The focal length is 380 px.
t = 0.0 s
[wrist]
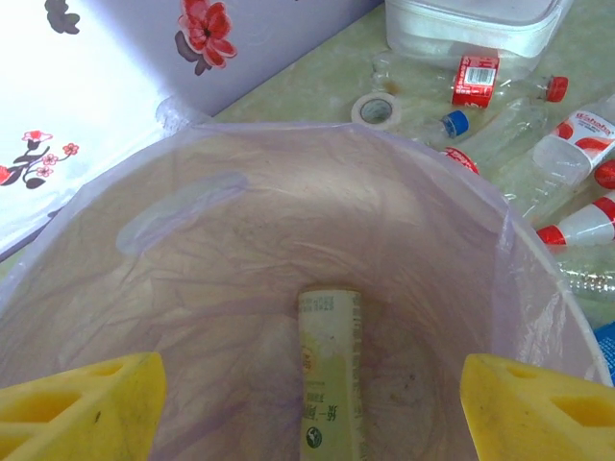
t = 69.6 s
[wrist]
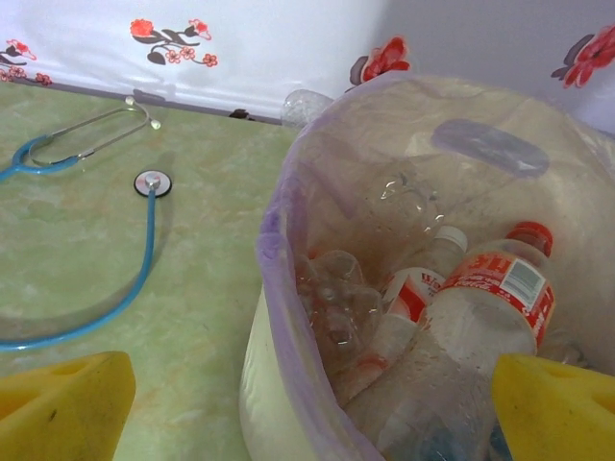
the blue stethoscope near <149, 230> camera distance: 442 mm
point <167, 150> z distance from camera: 529 mm
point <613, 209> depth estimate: 251 mm
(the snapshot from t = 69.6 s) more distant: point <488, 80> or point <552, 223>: point <488, 80>
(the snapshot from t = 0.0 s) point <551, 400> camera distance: 69 mm
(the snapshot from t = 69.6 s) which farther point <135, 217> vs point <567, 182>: point <135, 217>
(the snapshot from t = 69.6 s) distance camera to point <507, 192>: 295 mm
